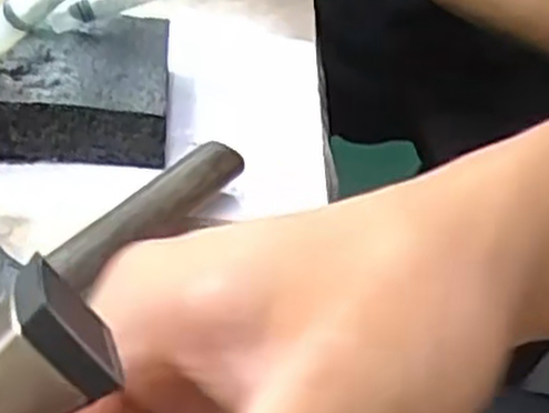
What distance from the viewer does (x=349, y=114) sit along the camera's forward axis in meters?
1.064

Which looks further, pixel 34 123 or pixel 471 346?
pixel 34 123

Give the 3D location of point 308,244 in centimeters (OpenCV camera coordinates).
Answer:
(0.8, 0.9, 19.8)

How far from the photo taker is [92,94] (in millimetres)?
401

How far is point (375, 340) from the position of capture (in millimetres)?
180

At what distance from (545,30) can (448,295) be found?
0.427 metres

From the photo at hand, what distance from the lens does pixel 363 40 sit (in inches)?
37.53

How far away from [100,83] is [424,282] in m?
0.257

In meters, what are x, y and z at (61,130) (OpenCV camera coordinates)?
(-0.098, -0.035, 0.402)

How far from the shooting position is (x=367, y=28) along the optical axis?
0.923 m

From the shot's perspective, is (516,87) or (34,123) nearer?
(34,123)

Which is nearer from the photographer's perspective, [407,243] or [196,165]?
[407,243]

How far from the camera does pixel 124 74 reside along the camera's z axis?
1.377 ft

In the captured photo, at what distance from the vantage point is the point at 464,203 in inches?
8.36

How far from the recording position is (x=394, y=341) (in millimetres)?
181

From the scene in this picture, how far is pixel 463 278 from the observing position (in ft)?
0.637

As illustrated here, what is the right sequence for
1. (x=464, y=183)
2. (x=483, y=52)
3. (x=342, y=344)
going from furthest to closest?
(x=483, y=52) → (x=464, y=183) → (x=342, y=344)

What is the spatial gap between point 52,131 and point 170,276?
225 mm

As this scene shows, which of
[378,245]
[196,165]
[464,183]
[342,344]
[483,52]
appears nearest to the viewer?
[342,344]

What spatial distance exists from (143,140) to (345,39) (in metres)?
0.641

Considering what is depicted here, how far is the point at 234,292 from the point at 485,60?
0.653m

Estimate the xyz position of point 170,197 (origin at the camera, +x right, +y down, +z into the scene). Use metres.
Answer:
(-0.043, -0.004, 0.362)
